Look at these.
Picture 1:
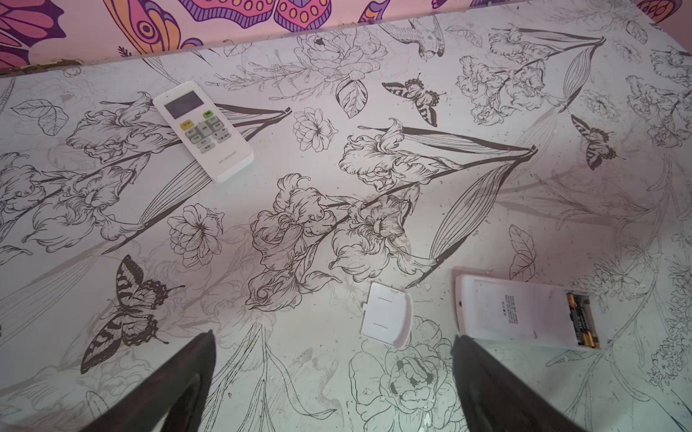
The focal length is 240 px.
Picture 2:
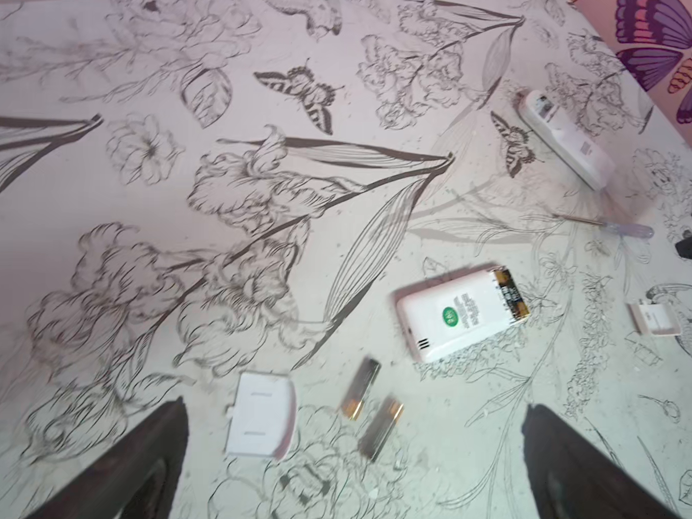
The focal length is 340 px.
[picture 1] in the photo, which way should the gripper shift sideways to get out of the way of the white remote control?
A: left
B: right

B

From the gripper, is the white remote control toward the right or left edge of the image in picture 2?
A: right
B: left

A

